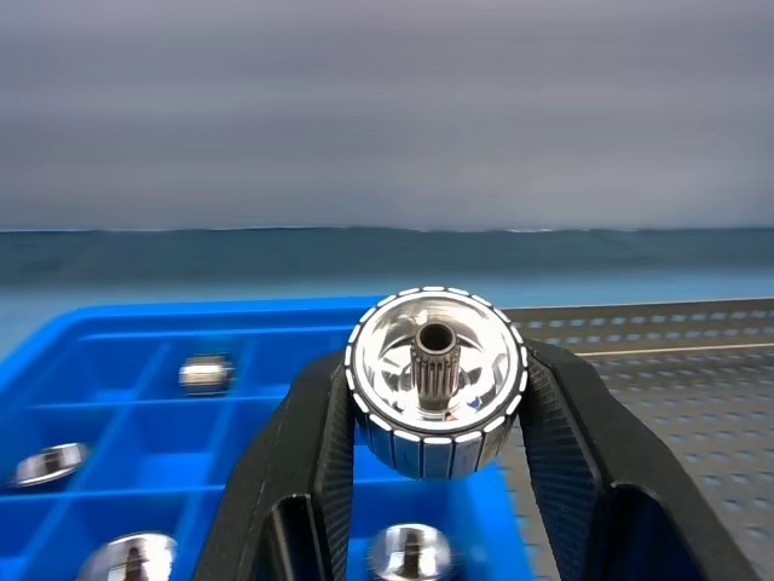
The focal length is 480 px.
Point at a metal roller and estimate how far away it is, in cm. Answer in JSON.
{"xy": [437, 379], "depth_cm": 8.1}
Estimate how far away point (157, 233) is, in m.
0.527
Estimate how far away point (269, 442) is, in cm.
6.8
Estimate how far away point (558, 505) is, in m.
0.071
